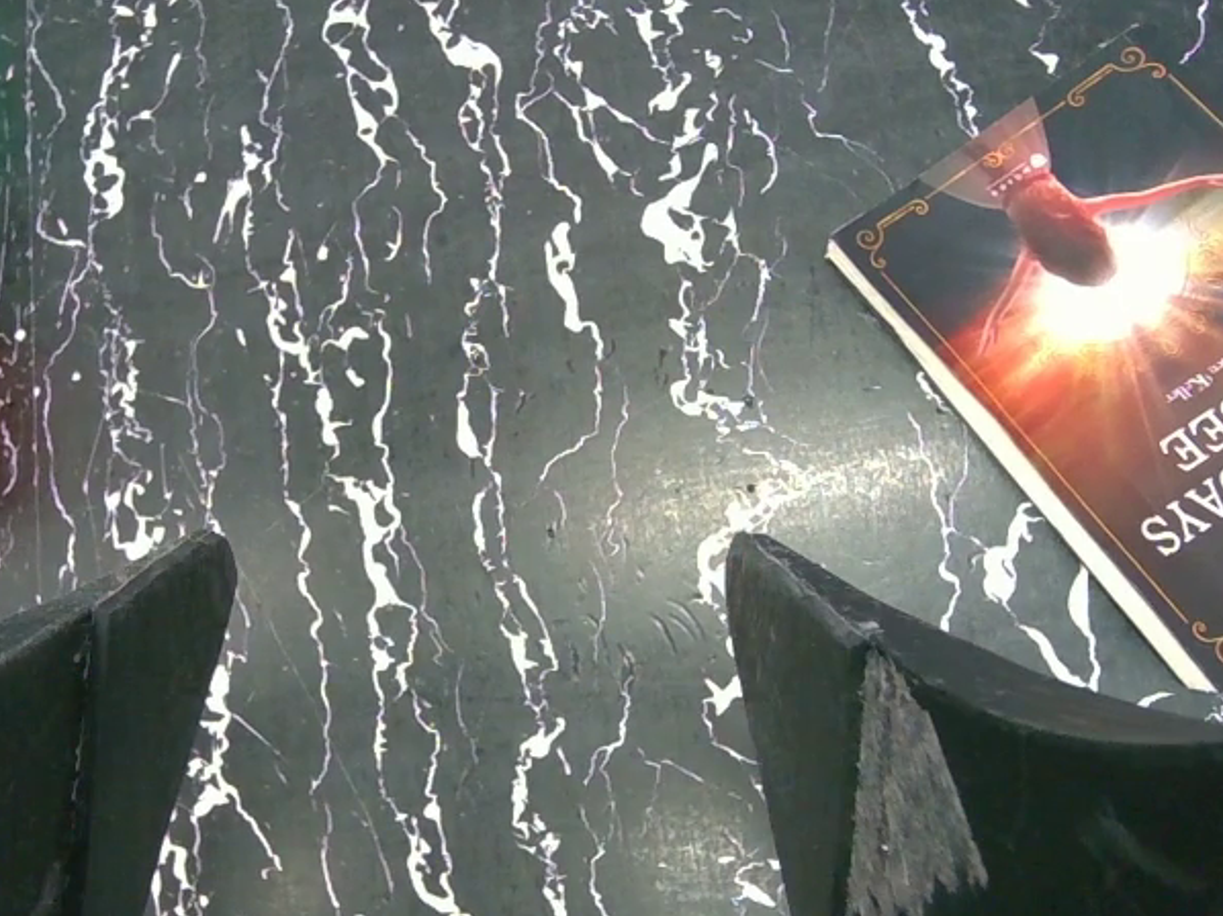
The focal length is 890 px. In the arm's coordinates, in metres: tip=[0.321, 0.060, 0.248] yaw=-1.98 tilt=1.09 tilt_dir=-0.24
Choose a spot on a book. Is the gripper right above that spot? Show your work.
Book: pixel (1166, 356)
Going straight down, the gripper lands at: (668, 589)
Gap right in the image ≈ 0.187 m
Gap up in the image ≈ 0.079 m
Image right, in the arm's axes = (cos(yaw), sin(yaw)) = (cos(-1.98), sin(-1.98)) = (-0.398, -0.917)
Image up, in the arm's axes = (-sin(yaw), cos(yaw)) = (0.917, -0.398)
Move = gap right × image right + gap up × image up = 0.187 × (-0.398, -0.917) + 0.079 × (0.917, -0.398) = (-0.002, -0.203) m
Target = tip + move = (0.321, 0.060) + (-0.002, -0.203) = (0.319, -0.143) m
Distance to move = √((-0.002)² + (-0.203)²) = 0.203 m
Lined up (within 0.02 m)? 0.203 ≥ 0.02, so no
